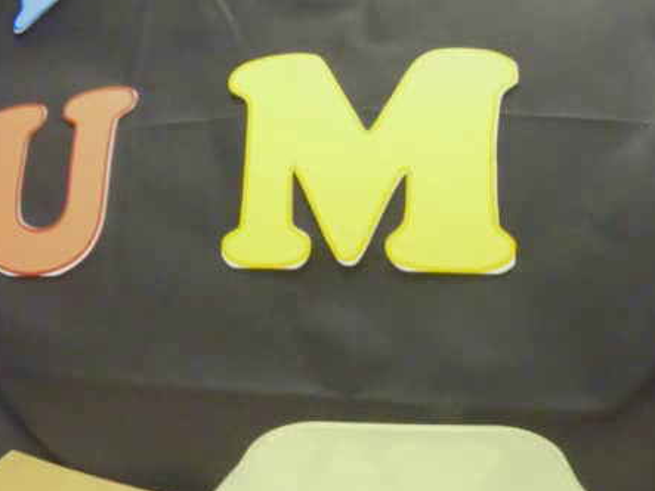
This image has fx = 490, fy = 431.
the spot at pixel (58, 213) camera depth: 599 mm
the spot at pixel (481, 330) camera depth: 505 mm
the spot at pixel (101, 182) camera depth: 592 mm
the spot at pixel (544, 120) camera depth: 469 mm
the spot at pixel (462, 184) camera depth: 500 mm
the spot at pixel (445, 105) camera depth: 500 mm
